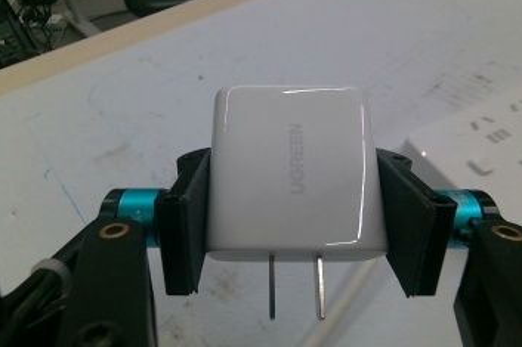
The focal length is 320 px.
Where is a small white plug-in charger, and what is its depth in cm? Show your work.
Position in the image: (295, 195)
Opposite edges: (211, 200), (381, 203)
Size in the image = √((381 − 211)² + (203 − 200)²) = 170 px
True size ≈ 4.9 cm
Depth = focal length × true size / size in the image = 320 × 4.9 / 170 = 9.2 cm
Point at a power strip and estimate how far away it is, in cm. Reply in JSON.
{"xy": [497, 149], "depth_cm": 21.1}
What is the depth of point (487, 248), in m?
0.07
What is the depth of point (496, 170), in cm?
20.0
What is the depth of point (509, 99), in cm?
24.2
